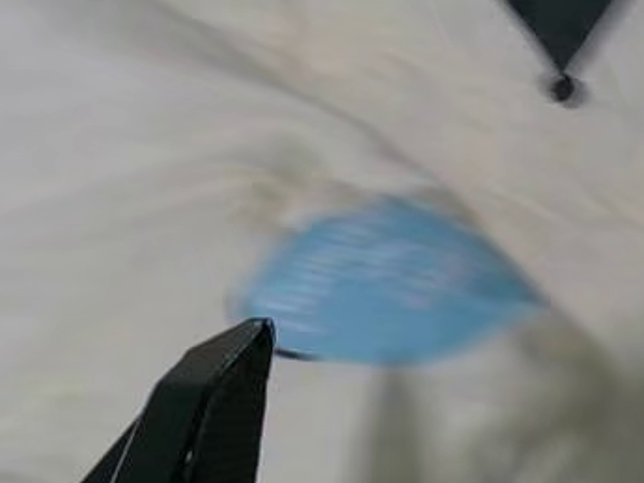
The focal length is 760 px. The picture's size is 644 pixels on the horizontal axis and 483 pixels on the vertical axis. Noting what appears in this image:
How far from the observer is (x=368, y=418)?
0.712 ft

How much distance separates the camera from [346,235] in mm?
258

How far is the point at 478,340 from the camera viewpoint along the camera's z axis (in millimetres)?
216

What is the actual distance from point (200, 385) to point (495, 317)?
14.7cm

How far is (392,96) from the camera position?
1.280 ft

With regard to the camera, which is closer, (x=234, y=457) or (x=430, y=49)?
(x=234, y=457)

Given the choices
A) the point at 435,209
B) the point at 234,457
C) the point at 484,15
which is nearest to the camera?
the point at 234,457

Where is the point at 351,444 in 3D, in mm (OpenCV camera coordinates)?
(9, 58, 216)

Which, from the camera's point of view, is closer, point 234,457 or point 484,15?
point 234,457

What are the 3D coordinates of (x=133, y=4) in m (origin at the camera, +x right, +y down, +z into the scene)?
(-0.086, -0.110, 0.368)

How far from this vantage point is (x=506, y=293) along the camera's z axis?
0.23m

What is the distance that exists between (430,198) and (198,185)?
0.305 feet

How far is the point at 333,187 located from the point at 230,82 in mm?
77

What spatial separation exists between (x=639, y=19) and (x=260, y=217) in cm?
22.8

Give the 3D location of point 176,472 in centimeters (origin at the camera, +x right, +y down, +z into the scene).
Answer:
(-1.4, 2.3, 7.8)

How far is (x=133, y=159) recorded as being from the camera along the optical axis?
32.0 cm

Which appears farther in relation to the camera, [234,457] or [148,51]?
[148,51]

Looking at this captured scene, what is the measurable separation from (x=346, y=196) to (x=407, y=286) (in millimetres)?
60

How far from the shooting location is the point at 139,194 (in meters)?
0.31

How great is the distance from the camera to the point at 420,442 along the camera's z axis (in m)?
0.21

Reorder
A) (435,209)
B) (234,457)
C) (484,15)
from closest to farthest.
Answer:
(234,457), (435,209), (484,15)

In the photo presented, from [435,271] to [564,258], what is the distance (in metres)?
0.12

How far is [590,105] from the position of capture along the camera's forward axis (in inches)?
14.11
